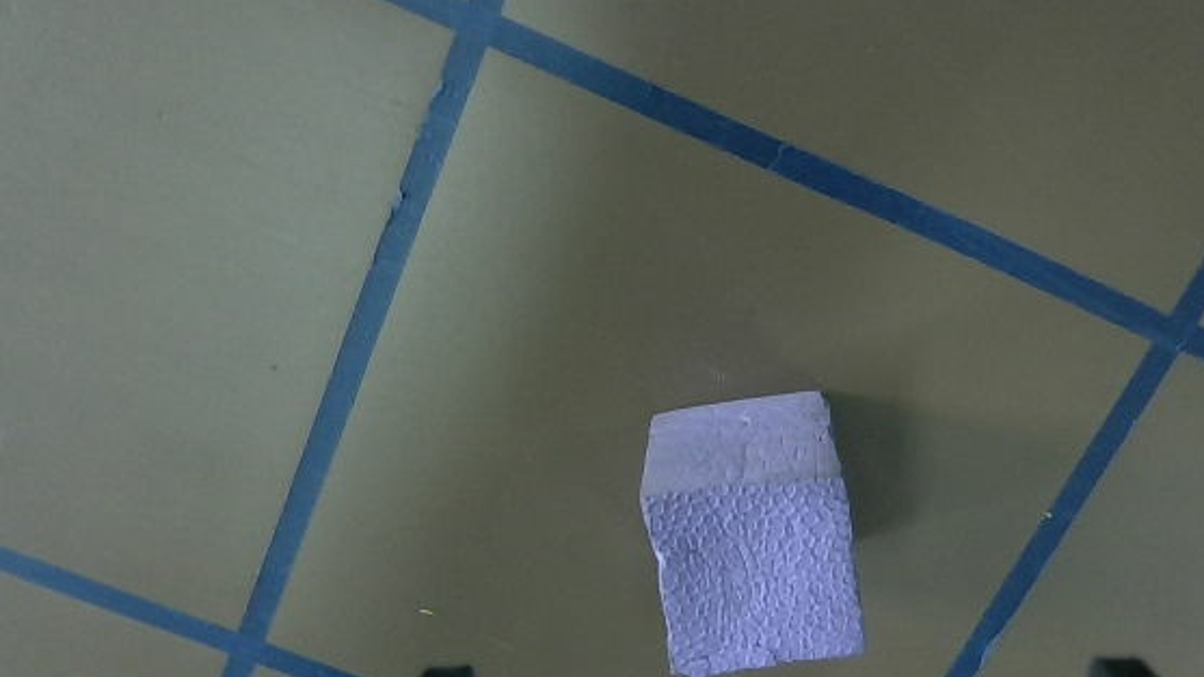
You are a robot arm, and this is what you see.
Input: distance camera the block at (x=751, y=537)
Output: 11 inches
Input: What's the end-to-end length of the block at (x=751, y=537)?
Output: 3 inches
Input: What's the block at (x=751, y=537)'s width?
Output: 2 inches
